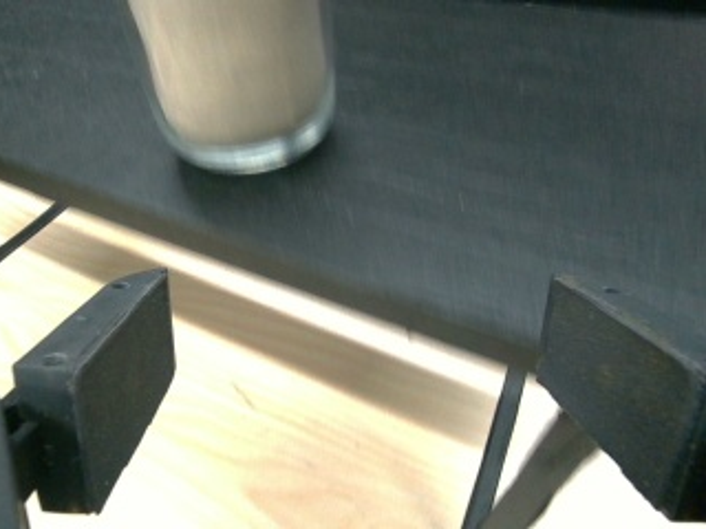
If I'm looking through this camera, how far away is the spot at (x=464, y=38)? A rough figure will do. Approx. 21 cm.
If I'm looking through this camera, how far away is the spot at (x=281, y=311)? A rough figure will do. Approx. 37 cm.
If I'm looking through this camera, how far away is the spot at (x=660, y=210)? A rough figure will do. Approx. 14 cm.
